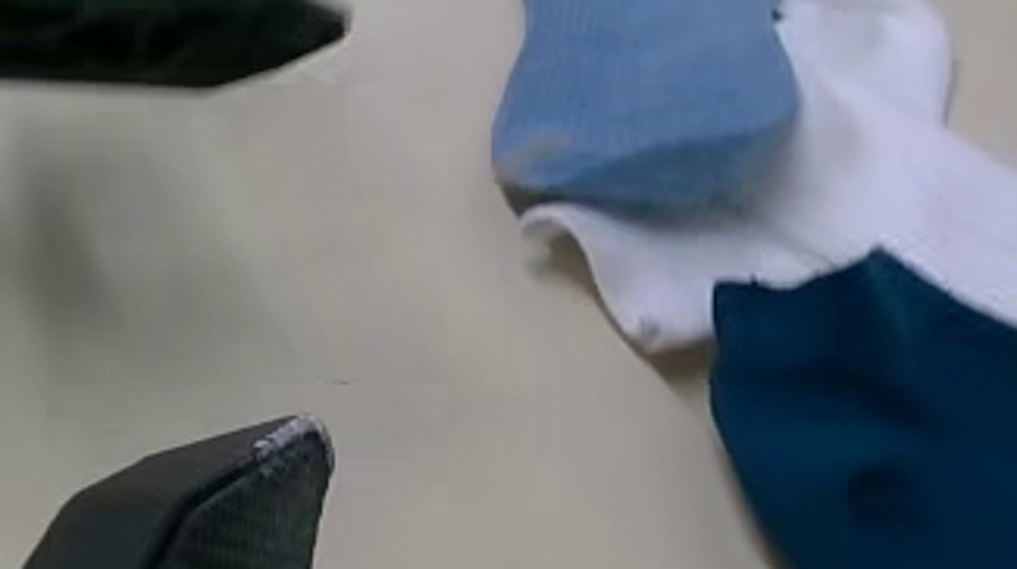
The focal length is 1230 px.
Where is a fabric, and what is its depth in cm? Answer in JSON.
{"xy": [652, 98], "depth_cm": 32.8}
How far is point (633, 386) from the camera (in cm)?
25.5
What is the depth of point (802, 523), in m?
0.218
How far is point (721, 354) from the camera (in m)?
0.247
